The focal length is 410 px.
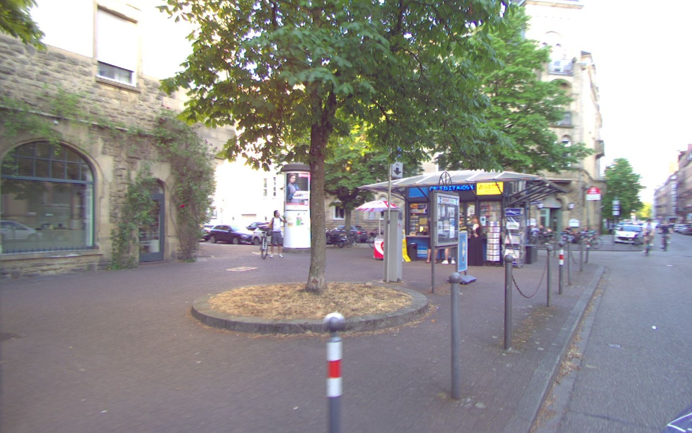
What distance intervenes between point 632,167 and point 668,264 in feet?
183

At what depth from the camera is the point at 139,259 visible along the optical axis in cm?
1301

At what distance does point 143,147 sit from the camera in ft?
42.6

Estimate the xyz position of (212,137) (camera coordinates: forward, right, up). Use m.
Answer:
(15.12, -4.86, 2.78)

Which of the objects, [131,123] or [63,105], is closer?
[63,105]

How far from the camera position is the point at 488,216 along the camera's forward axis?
13758 millimetres

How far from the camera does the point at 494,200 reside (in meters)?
13.7

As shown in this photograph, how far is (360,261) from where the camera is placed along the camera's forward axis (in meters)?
14.4

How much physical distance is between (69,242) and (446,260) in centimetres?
1244

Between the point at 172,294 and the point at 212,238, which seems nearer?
the point at 172,294

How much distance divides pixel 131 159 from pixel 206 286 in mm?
5964

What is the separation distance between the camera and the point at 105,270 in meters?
11.6

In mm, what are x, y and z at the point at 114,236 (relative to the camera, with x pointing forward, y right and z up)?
(12214, -6802, -576)

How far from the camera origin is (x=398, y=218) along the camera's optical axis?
9713 mm

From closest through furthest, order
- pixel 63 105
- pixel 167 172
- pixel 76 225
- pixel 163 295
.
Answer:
pixel 163 295, pixel 63 105, pixel 167 172, pixel 76 225

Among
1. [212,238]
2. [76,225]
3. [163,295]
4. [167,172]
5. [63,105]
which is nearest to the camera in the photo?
[163,295]

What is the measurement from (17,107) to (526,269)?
45.3 feet

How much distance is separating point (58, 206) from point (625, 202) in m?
68.1

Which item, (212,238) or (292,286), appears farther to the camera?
(212,238)

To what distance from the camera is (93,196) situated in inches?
475

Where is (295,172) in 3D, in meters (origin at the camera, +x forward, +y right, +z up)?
(19.29, -2.34, 1.98)

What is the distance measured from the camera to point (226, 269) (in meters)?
12.2

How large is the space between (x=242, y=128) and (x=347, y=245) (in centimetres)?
1635
